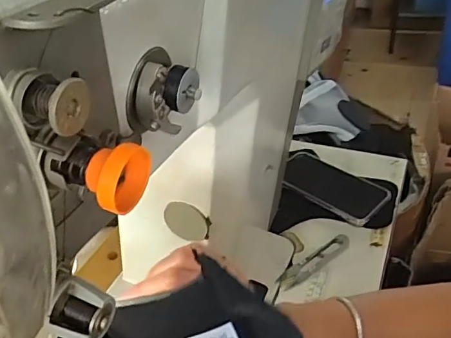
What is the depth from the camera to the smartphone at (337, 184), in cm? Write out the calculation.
Edge pixels: (286, 167), (380, 210)
Actual size parallel to the image plane: about 15.3 cm
Size in the image = sqrt((380 - 286)^2 + (210 - 167)^2) = 103 px
Focal length: about 470 px
Depth = focal length * actual size / size in the image = 470 * 15.3 / 103 = 69.8 cm
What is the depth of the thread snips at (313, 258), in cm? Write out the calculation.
Edge pixels: (279, 284), (348, 240)
Actual size parallel to the image plane: about 10.2 cm
Size in the image = sqrt((348 - 279)^2 + (284 - 240)^2) = 82 px
Depth = focal length * actual size / size in the image = 470 * 10.2 / 82 = 58.5 cm
